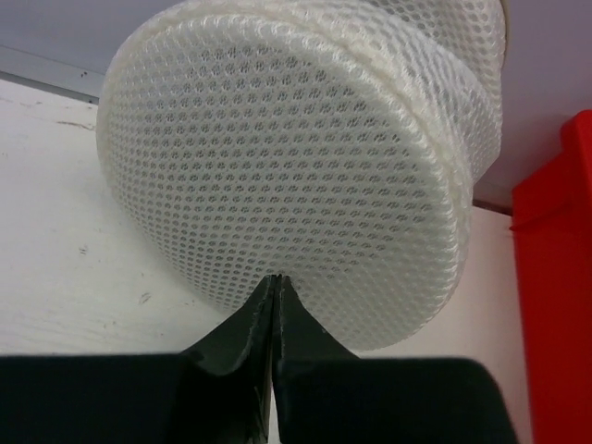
Q1. How distant is the point at x=564, y=202 from the point at x=240, y=246 in m? Tell me briefly.
A1. Looks like 0.201 m.

Q2. How distant is the laundry bag at x=296, y=166 from the point at x=487, y=206 in m? Tell me briefly.
A2. Looks like 0.228 m.

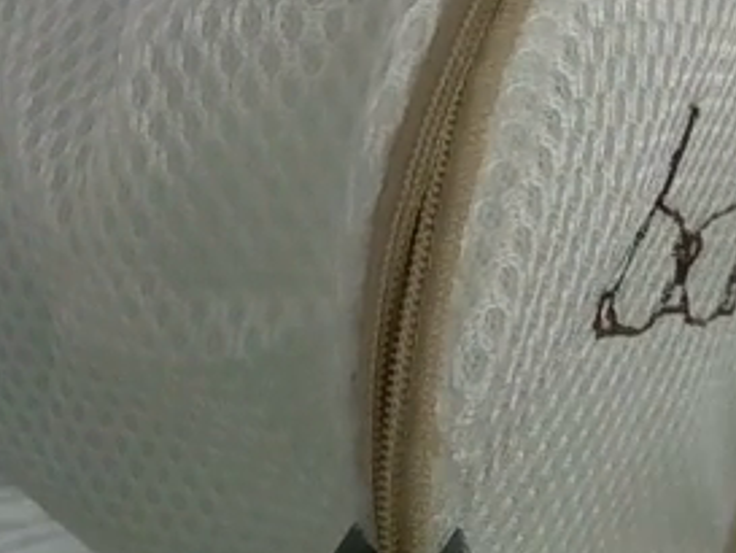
Q3. How distant is the beige zipper at x=424, y=246 from the point at x=667, y=459 in m? Tell me briefly.
A3. Looks like 0.080 m.

Q4. How distant is the point at x=389, y=449 from the black line drawing at x=686, y=227 in m? Tell me briefly.
A4. Looks like 0.074 m.

